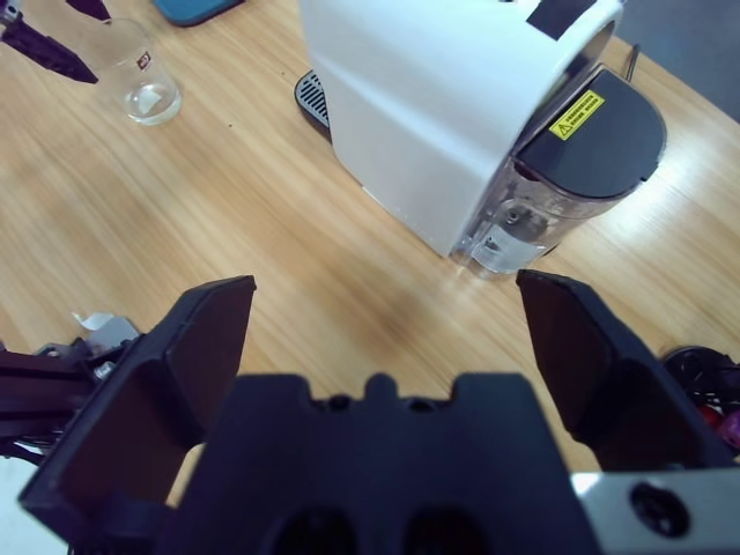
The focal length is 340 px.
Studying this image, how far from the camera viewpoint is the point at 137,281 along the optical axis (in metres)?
0.35

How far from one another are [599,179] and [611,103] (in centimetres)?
6.0

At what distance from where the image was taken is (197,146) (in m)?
0.40

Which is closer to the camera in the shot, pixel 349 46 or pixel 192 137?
pixel 349 46

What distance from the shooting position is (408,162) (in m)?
0.28

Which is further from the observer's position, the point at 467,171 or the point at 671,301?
the point at 671,301

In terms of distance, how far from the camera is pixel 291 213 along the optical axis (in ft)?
1.25

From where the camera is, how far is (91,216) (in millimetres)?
373

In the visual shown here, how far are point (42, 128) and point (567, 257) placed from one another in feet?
2.10

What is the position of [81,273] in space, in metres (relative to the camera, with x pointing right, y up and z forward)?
(-0.312, 0.022, 0.354)

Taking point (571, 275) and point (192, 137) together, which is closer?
point (571, 275)

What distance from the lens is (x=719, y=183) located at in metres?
0.41

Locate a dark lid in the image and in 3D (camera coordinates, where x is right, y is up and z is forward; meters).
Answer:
[578, 152], at (0.120, 0.086, 0.207)

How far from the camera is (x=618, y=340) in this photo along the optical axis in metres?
0.07

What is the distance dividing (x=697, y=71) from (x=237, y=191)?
2063 millimetres

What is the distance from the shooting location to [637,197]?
0.40 m

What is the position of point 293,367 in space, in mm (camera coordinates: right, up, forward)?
(-85, -71, 335)

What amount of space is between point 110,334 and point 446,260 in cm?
33.8
